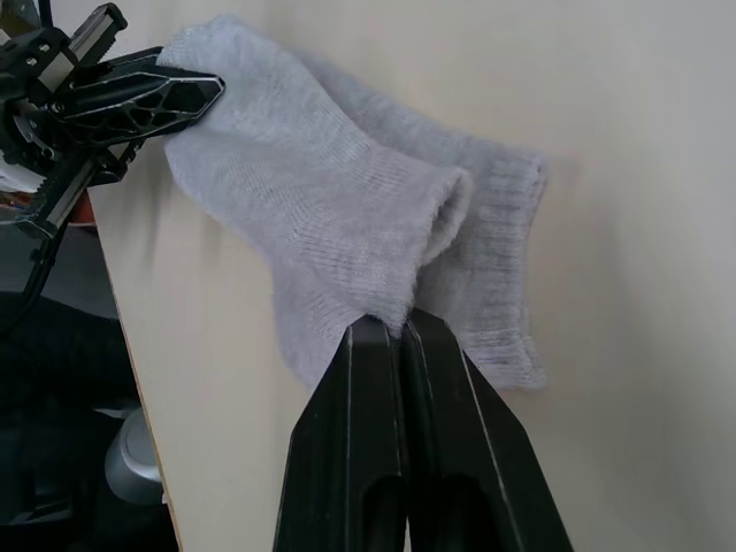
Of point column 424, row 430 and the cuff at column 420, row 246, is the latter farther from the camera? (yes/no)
yes
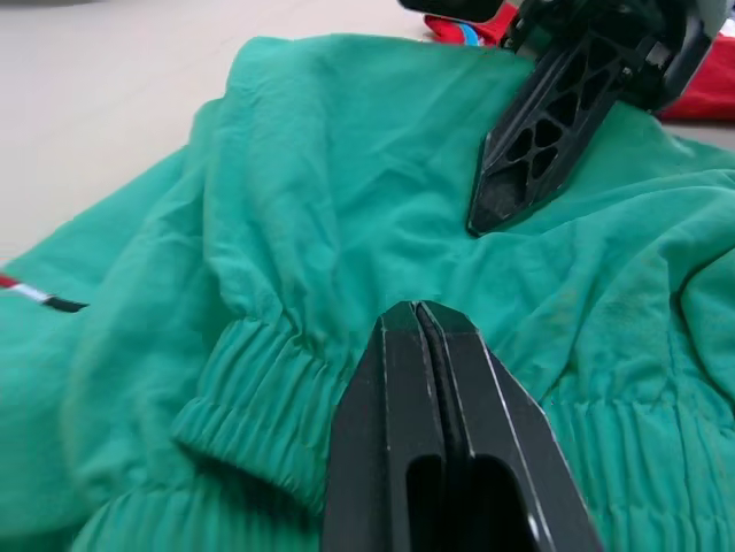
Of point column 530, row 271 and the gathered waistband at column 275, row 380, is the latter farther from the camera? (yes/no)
no
